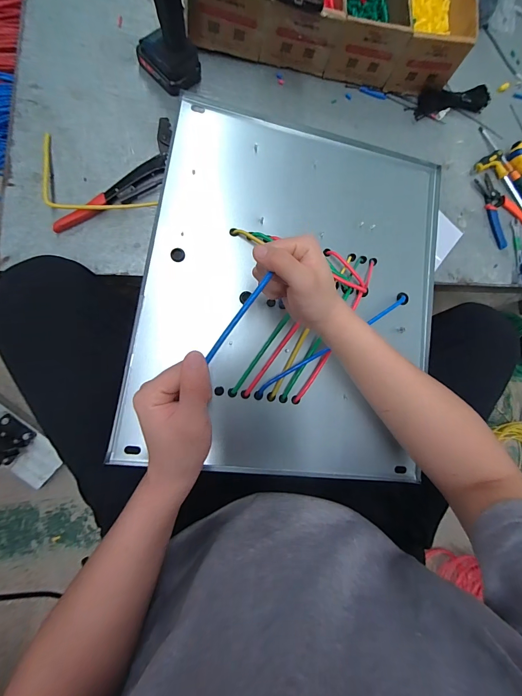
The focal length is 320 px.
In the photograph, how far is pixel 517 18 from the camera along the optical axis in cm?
68.5

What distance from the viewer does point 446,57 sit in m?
0.529

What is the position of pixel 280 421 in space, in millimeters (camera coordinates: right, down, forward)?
(30, 99, 453)

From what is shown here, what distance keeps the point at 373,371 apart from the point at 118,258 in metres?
0.407

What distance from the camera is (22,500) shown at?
0.820 metres

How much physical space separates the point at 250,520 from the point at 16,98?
70.9 cm

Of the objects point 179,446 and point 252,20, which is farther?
point 252,20

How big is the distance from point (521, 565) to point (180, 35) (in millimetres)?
772

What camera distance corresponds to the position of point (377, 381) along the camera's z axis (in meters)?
0.358

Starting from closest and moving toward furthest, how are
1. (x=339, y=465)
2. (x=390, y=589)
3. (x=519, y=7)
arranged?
(x=390, y=589) < (x=339, y=465) < (x=519, y=7)

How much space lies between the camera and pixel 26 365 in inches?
16.29

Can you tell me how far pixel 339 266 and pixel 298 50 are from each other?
16.74 inches

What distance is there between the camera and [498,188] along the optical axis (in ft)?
2.053

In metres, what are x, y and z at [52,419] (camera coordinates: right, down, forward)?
(-0.265, 0.088, 0.433)

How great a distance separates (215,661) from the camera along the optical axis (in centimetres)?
28.2

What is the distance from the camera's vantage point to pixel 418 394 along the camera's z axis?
0.360 m

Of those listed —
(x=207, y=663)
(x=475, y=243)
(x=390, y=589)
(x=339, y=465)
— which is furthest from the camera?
(x=475, y=243)

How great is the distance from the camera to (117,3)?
525 millimetres

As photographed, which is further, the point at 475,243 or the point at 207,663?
the point at 475,243

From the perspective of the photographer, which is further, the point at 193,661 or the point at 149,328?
the point at 149,328

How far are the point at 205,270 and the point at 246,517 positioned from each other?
12.83 inches

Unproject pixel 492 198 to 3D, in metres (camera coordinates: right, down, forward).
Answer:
(0.495, -0.322, 0.621)

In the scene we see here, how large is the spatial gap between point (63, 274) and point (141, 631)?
0.424 metres
